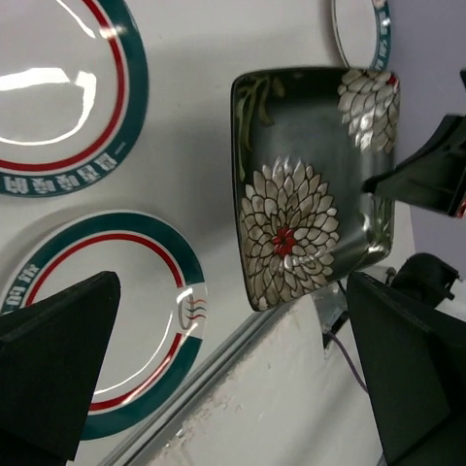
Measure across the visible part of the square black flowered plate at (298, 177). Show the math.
True span ≈ 18.2 cm
Edge pixels: (315, 68), (315, 289)
Apparent span = 289 − 68 = 221 px
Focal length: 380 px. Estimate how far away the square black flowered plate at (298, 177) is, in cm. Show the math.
Distance from the camera = focal length × true span / apparent span = 380 × 18.2 / 221 = 31.3 cm
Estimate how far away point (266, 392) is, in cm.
51.0
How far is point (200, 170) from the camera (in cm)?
40.4
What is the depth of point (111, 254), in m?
0.34
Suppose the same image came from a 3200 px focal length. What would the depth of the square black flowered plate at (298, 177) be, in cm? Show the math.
Distance from the camera = focal length × true span / apparent span = 3200 × 18.2 / 221 = 263.5 cm
